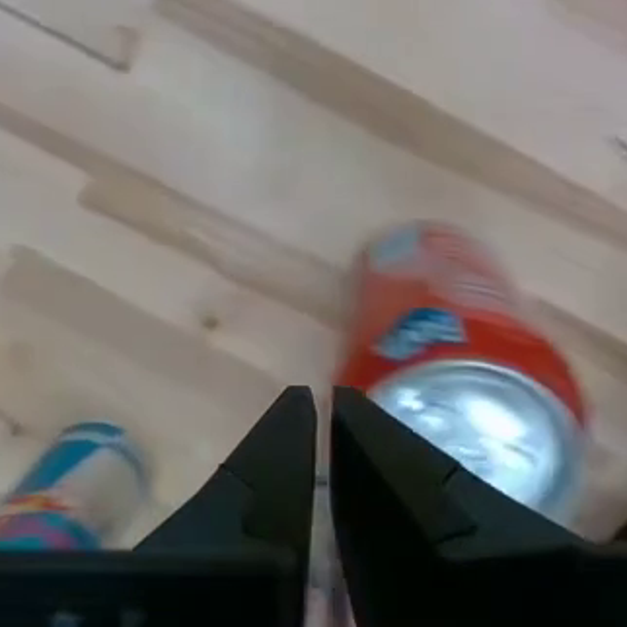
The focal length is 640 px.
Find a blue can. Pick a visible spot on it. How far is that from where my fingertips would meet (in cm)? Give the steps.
Where the fingertips would meet: pixel (330, 417), depth ≈ 10.9 cm
Blue can: pixel (63, 489), depth ≈ 25.4 cm
Forward = object depth - fingertip depth = 25.4 - 10.9 = 14.5 cm
Right of the fingertips ≈ -9.3 cm
Down from the fingertips ≈ 5.4 cm
Total distance = √(forward² + right² + down²) = √(14.5² + (-9.3)² + 5.4²) = 18.1 cm
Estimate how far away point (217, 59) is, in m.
0.239
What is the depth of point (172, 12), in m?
0.236
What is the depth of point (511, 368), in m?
0.138
